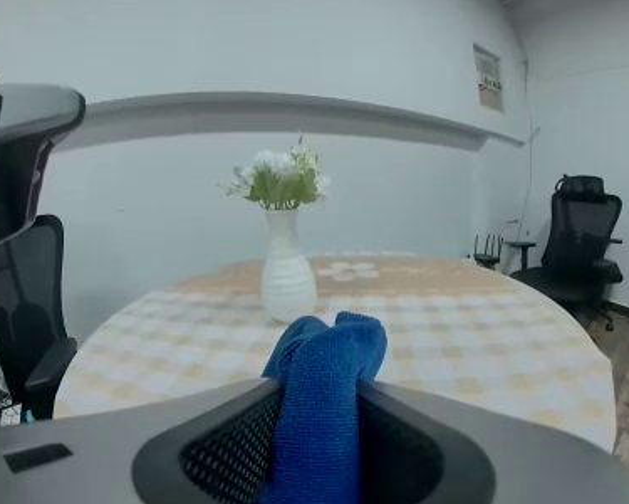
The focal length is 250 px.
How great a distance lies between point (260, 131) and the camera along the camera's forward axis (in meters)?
1.245

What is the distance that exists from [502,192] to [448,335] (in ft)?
7.302

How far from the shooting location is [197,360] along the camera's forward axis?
0.343m

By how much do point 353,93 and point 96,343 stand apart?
4.761ft

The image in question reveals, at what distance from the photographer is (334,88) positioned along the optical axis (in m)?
1.176

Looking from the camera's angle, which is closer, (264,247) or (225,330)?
(225,330)

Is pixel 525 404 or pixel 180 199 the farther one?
pixel 180 199

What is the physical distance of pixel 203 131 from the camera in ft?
3.773

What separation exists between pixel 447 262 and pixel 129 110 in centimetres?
151.4

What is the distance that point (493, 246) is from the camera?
6.079 feet

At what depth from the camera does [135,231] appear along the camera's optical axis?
43.80 inches

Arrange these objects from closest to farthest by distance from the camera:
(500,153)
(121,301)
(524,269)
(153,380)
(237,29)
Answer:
1. (153,380)
2. (237,29)
3. (121,301)
4. (524,269)
5. (500,153)

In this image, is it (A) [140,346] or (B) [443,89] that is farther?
(B) [443,89]

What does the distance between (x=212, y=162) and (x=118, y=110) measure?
543 millimetres

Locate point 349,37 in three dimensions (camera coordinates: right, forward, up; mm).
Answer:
(182, 1134, 1167)

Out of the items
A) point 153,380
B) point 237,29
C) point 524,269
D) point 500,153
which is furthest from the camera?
point 500,153

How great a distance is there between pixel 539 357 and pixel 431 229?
1629mm

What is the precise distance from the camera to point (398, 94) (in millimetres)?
1307

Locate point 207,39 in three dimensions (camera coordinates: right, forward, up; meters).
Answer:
(-0.495, 0.912, 0.967)

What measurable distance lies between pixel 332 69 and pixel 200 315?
1.302 metres

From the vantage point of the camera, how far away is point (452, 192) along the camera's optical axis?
69.81 inches

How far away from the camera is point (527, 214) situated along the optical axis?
196.4 centimetres

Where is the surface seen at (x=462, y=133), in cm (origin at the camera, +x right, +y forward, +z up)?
(115.3, 171.3, 93.9)
